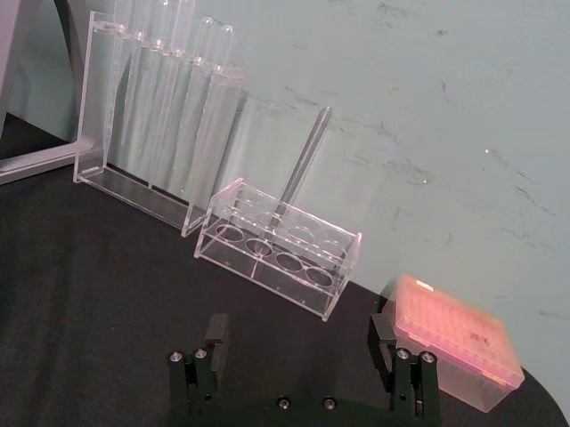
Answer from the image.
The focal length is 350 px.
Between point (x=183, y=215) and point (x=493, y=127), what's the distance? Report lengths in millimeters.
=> 345
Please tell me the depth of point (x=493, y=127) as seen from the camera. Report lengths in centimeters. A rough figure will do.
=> 33
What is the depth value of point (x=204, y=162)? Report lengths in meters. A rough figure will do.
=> 0.43
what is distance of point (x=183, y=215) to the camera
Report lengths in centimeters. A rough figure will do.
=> 43
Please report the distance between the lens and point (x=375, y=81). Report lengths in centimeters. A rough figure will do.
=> 35
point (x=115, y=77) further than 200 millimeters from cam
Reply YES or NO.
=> YES.
